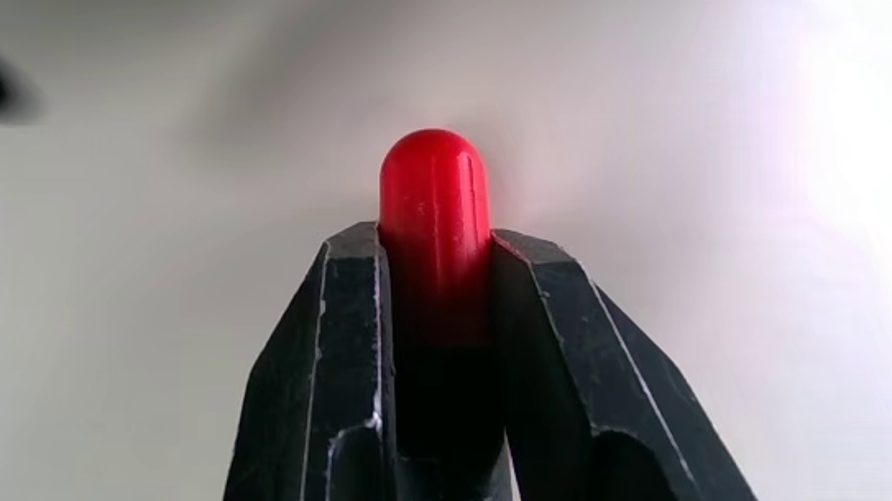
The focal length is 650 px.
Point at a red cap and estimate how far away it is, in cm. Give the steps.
Position in the image: (436, 240)
Endpoints: (435, 130), (435, 347)
Size in the image = 347 - 130 = 217 px
Physical size ≈ 3.1 cm
Depth = focal length × physical size / size in the image = 650 × 3.1 / 217 = 9.3 cm
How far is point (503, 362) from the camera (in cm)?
8.2
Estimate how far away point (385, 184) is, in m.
0.098
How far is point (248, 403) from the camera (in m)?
0.063
